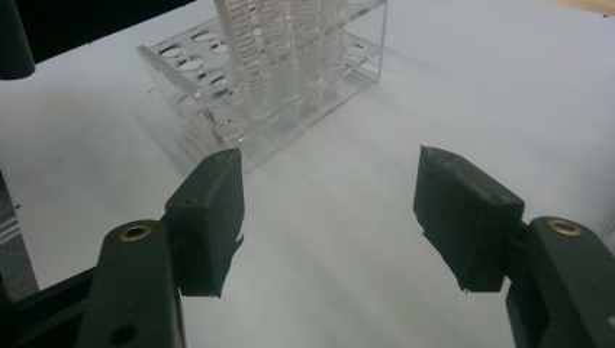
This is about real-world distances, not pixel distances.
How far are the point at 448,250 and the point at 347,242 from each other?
0.340 ft

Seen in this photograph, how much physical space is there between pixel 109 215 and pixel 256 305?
123 mm

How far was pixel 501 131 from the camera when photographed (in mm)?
224

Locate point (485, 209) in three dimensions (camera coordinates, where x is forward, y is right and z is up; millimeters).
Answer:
(68, 39, -8)

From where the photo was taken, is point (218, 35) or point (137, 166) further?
point (137, 166)

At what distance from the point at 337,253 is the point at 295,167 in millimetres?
70

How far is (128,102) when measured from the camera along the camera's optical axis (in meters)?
0.290

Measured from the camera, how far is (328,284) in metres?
0.168

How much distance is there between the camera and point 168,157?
23.9 cm

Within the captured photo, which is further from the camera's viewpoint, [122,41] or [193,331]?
[122,41]

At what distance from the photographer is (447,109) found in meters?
0.244

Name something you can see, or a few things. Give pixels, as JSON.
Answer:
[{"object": "clear plastic rack", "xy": [269, 93]}]

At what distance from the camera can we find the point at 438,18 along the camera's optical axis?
33.3 cm

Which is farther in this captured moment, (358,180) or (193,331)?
(358,180)

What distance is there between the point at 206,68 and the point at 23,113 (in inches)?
9.19

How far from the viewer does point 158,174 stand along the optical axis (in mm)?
230

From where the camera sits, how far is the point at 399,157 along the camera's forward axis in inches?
8.58

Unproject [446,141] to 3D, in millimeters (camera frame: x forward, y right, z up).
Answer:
(223, 99, 23)
